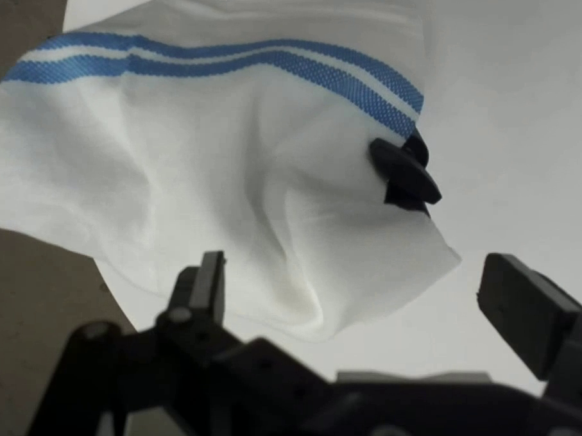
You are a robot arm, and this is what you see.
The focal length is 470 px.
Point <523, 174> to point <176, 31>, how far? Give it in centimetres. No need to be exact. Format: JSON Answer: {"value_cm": 36}
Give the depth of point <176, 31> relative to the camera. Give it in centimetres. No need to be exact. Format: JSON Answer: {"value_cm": 21}
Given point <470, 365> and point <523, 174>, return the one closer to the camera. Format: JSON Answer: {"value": "point <523, 174>"}
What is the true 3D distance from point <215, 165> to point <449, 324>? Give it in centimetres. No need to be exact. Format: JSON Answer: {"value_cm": 44}
